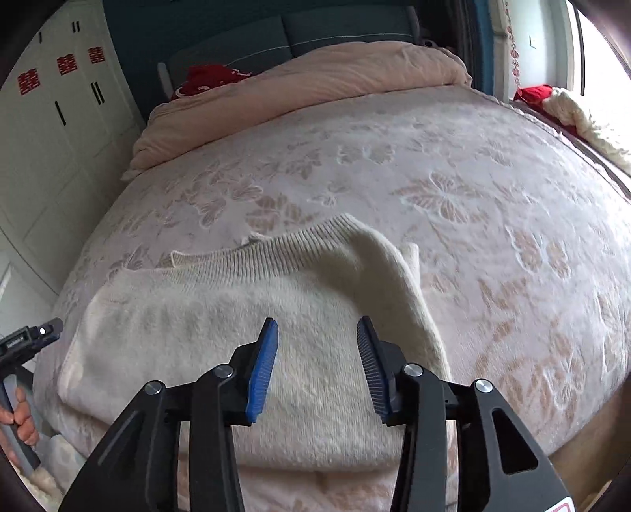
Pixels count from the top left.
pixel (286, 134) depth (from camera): 0.630m
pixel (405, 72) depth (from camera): 0.804m
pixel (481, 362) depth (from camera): 0.175m
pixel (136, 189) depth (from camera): 0.722m
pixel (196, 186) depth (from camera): 0.542m
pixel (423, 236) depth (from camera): 0.285m
